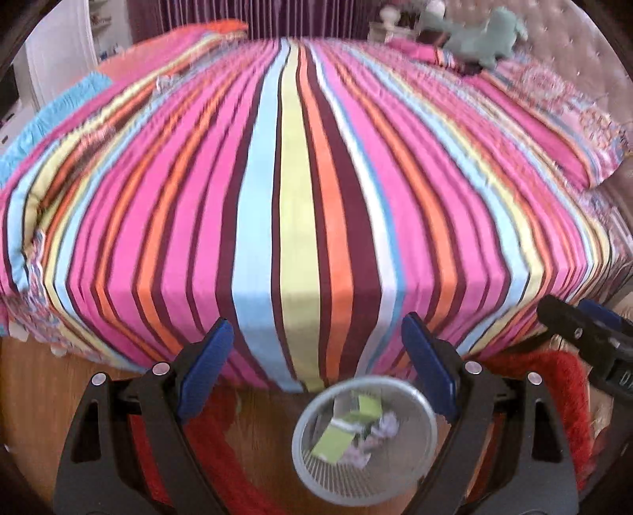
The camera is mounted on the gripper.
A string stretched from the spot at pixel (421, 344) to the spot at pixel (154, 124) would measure fifty centimetres.
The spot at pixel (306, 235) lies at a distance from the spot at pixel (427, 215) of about twelve centimetres.
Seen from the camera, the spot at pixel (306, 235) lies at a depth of twenty centimetres.
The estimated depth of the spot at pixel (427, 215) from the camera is twenty-one centimetres.
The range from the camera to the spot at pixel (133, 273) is eighteen centimetres.
